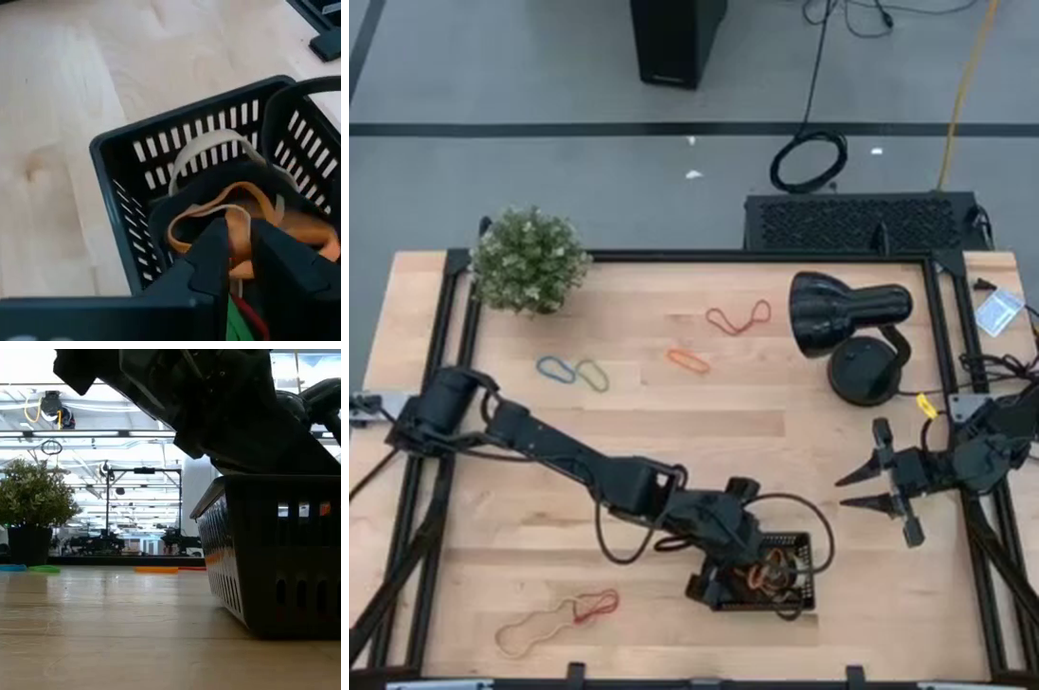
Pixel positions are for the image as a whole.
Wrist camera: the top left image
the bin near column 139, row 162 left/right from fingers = left: 47 mm
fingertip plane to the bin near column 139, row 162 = 59 mm
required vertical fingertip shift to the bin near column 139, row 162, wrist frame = up: 5 mm
